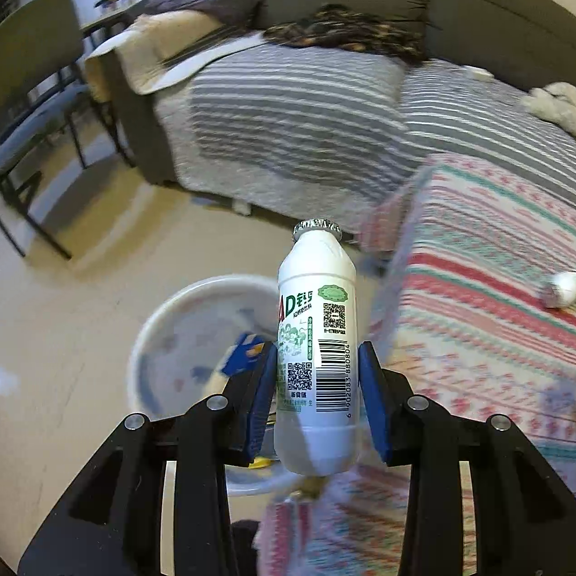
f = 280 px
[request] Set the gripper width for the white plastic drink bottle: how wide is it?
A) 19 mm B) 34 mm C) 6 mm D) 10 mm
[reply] B
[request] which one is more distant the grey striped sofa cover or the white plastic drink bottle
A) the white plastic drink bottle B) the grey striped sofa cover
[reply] B
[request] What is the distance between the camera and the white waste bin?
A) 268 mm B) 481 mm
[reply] A
